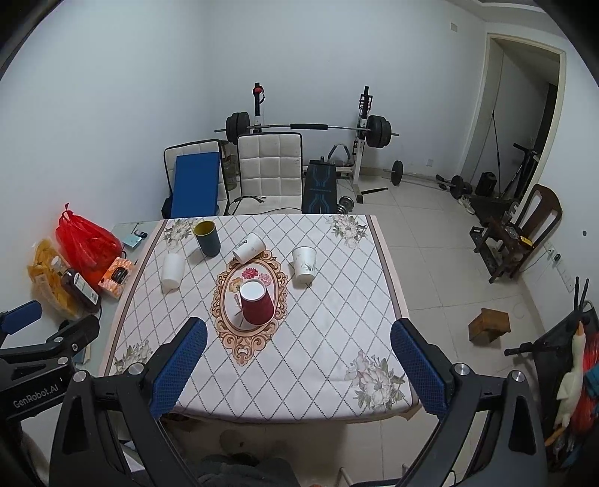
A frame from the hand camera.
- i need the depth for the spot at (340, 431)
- Approx. 914 mm
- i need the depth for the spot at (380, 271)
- Approx. 721 mm
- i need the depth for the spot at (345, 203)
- Approx. 2142 mm
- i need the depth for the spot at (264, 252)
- Approx. 774 mm
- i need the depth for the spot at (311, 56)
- Approx. 1661 mm
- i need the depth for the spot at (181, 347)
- Approx. 88 mm
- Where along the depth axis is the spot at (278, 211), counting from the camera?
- Approx. 1445 mm
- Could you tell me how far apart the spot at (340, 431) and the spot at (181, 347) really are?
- Approx. 1244 mm
